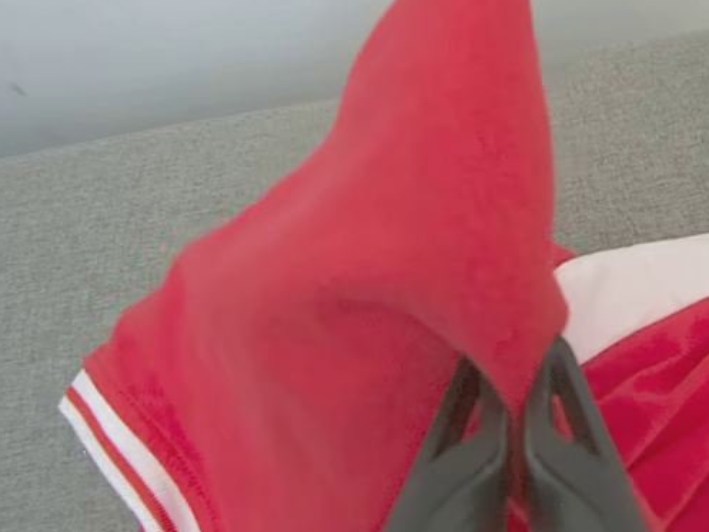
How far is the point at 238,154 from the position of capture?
0.335 meters

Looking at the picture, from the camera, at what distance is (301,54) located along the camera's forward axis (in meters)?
0.435

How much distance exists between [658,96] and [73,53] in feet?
1.054

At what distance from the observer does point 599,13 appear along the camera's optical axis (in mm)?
397

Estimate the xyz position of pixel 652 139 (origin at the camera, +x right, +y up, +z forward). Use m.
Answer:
(0.132, 0.058, 0.295)

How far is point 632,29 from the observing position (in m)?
0.407

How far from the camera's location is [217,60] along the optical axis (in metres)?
0.441

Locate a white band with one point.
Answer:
(671, 288)

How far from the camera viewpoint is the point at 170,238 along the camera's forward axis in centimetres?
31.4

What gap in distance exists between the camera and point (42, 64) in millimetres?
445

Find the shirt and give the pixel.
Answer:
(314, 364)

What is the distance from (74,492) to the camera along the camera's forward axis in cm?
26.6

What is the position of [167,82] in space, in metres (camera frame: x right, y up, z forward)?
(-0.108, 0.110, 0.458)
